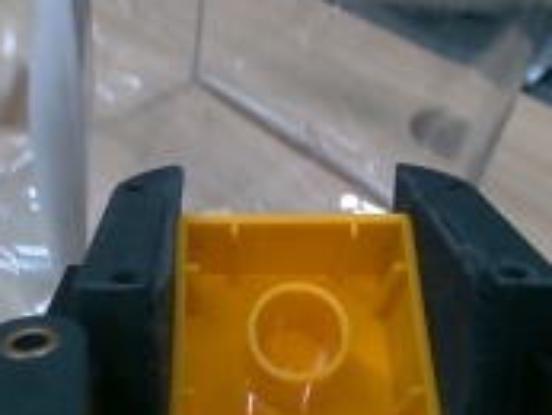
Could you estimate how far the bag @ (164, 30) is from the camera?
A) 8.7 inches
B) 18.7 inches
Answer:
B) 18.7 inches
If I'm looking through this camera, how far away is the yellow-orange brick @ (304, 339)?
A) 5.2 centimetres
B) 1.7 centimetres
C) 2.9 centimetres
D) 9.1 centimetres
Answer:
D) 9.1 centimetres
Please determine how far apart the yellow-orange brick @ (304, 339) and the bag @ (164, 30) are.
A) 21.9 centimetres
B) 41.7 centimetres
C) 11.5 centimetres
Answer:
B) 41.7 centimetres
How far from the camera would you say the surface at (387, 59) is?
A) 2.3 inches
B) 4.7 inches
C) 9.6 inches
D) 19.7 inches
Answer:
D) 19.7 inches
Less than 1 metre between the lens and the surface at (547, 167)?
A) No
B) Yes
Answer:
B) Yes
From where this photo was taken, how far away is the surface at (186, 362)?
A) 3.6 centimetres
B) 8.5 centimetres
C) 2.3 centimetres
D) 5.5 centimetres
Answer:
B) 8.5 centimetres
